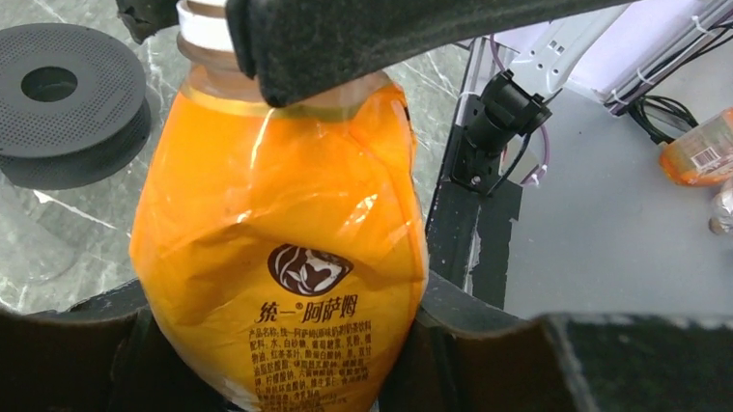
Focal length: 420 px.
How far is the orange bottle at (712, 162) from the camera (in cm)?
70.9
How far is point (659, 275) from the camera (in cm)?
60.3
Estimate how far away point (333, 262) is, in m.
0.070
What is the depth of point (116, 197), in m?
0.474
